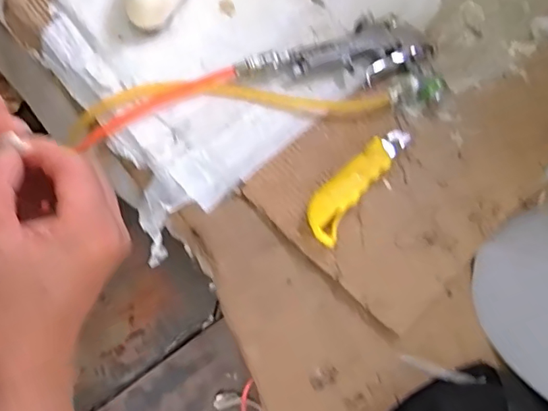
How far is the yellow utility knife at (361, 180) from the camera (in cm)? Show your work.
Edge pixels: (397, 129), (317, 240)
Actual size across the view ≈ 14.0 cm
Size in the image = sqrt((397 - 317)^2 + (240 - 129)^2) = 137 px
Focal length ≈ 510 px
Distance = focal length * actual size / size in the image = 510 * 14.0 / 137 = 52.1 cm
